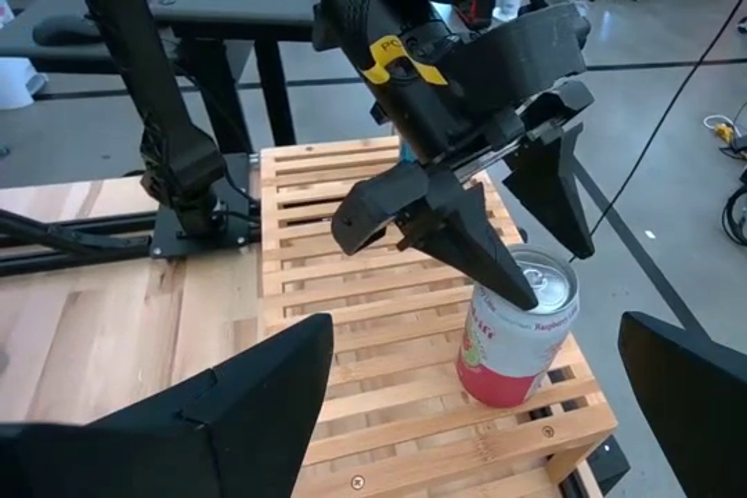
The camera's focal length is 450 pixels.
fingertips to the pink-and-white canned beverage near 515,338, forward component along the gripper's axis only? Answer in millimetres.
That'd be 140 millimetres.
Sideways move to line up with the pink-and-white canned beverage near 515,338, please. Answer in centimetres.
Maybe 3.5 centimetres right.
